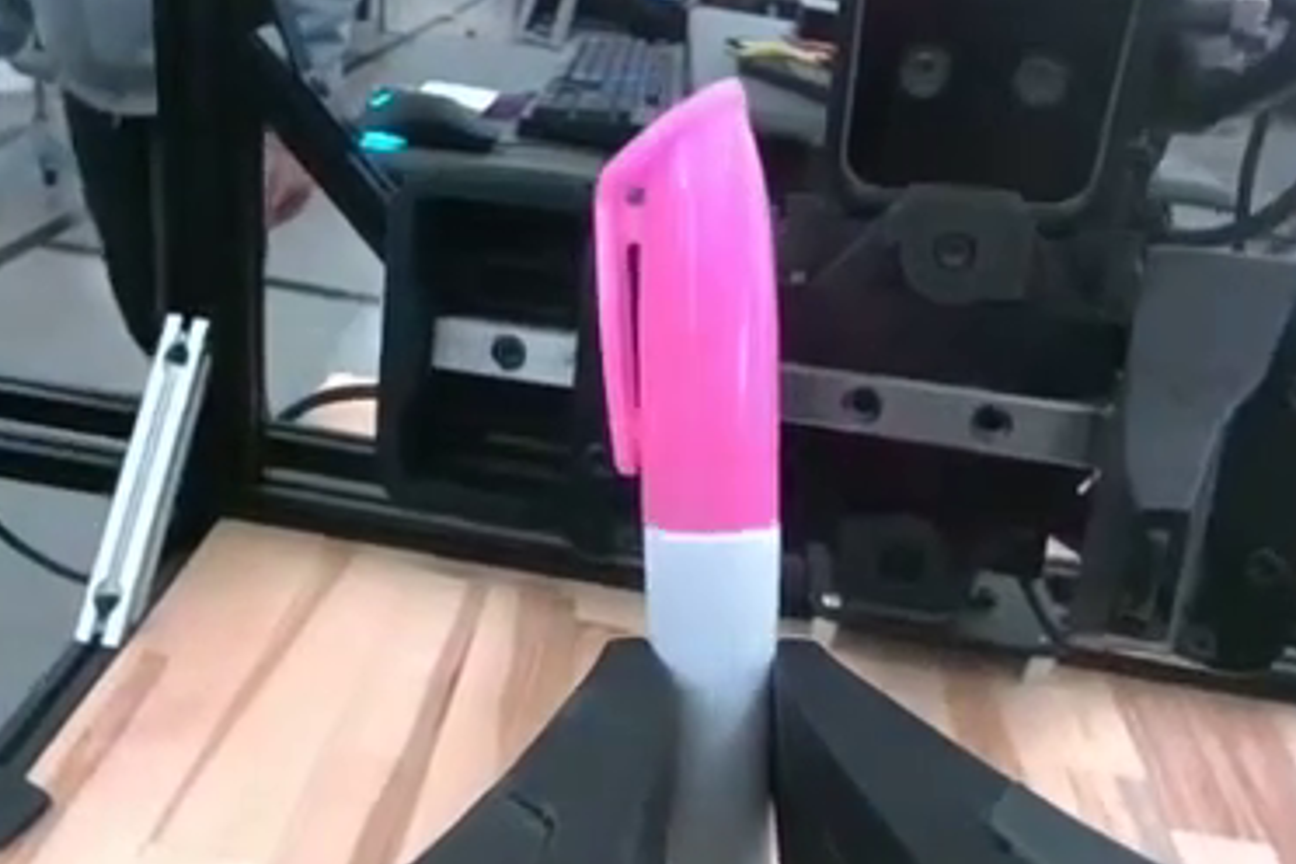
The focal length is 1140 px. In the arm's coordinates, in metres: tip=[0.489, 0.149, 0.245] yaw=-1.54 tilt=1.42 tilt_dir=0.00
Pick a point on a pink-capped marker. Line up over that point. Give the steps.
Pink-capped marker: pixel (684, 378)
Where the gripper would land: (718, 679)
Offset right in the image ≈ -0.009 m
Offset up in the image ≈ 0.006 m
Image right, in the arm's axes = (cos(yaw), sin(yaw)) = (cos(-1.54), sin(-1.54)) = (0.031, -1.000)
Image up, in the arm's axes = (-sin(yaw), cos(yaw)) = (1.000, 0.031)
Move = offset right × image right + offset up × image up = -0.009 × (0.031, -1.000) + 0.006 × (1.000, 0.031) = (0.006, 0.009) m
New position = tip + move = (0.489, 0.149) + (0.006, 0.009) = (0.495, 0.158) m
Distance to move = √(0.006² + 0.009²) = 0.011 m
Lined up to begin with (within 0.02 m)? 0.011 < 0.02, so yes
